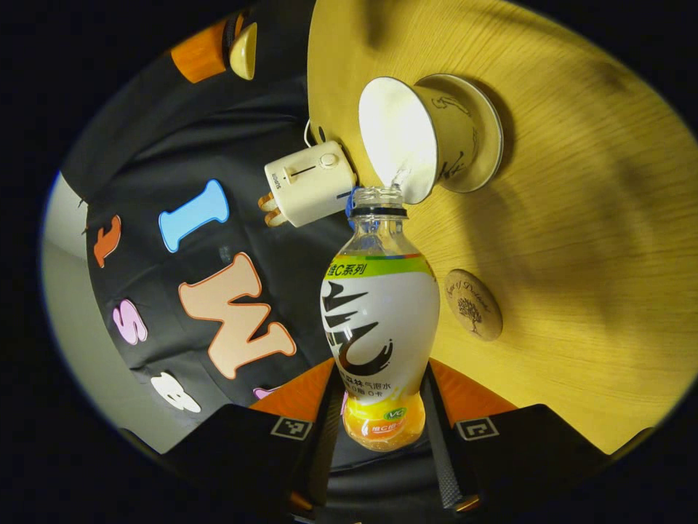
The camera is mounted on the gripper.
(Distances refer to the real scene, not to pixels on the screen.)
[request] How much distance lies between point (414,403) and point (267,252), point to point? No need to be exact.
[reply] 26 inches
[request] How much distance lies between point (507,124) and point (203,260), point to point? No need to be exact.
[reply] 33 inches
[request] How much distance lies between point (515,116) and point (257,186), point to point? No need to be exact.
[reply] 29 inches
